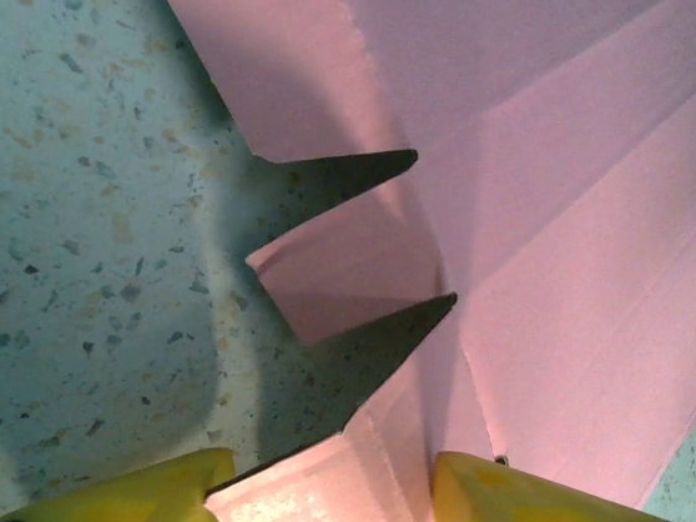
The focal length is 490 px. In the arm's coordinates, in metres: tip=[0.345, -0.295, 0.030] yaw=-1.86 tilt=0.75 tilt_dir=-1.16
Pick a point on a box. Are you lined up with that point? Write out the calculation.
Box: pixel (553, 189)
Where the gripper would land if lowered vertically: (333, 477)
Error right in the image ≈ 0.049 m
Error up in the image ≈ 0.059 m
Image right, in the arm's axes = (cos(yaw), sin(yaw)) = (cos(-1.86), sin(-1.86)) = (-0.285, -0.958)
Image up, in the arm's axes = (-sin(yaw), cos(yaw)) = (0.958, -0.285)
Move = error right × image right + error up × image up = 0.049 × (-0.285, -0.958) + 0.059 × (0.958, -0.285) = (0.043, -0.064) m
New position = tip + move = (0.345, -0.295) + (0.043, -0.064) = (0.388, -0.359) m
Length of the move = √(0.043² + (-0.064)²) = 0.077 m
Lined up (within 0.02 m)? 0.077 ≥ 0.02, so no
